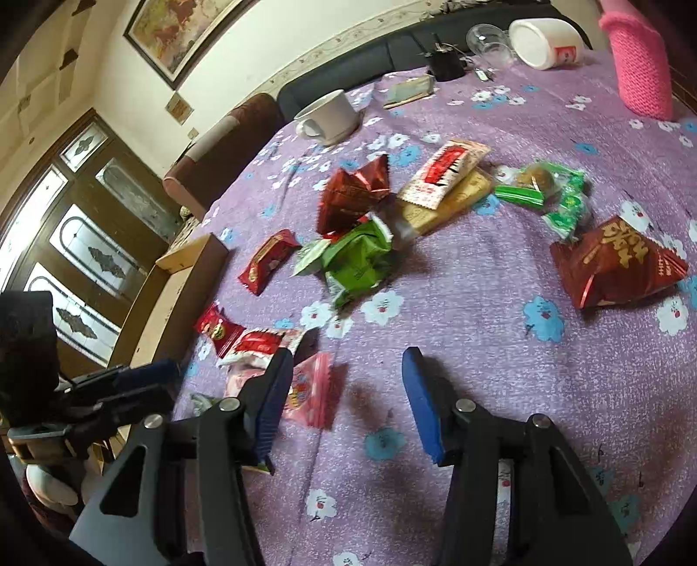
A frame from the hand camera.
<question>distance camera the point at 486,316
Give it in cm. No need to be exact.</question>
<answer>12 cm</answer>
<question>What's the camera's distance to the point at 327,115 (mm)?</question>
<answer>315 mm</answer>
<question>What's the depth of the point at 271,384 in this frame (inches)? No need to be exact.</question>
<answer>3 in</answer>
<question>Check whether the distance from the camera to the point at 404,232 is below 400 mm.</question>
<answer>yes</answer>
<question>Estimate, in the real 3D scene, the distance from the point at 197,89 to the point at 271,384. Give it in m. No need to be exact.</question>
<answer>2.53 m</answer>
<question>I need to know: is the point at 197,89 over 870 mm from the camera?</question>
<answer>yes</answer>
